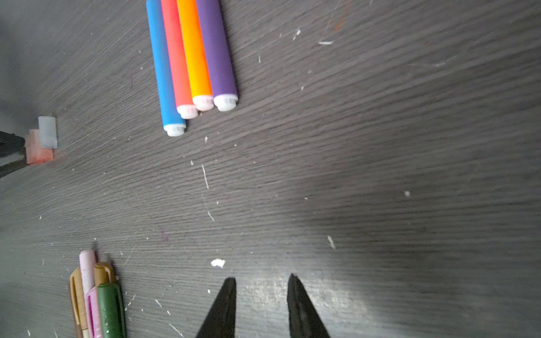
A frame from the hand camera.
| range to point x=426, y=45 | 0.099 meters |
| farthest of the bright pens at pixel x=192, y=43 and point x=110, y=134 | point x=110, y=134 |
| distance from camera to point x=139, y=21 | 0.190 meters |
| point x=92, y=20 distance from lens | 0.227 meters |
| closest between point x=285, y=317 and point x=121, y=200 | point x=285, y=317 |
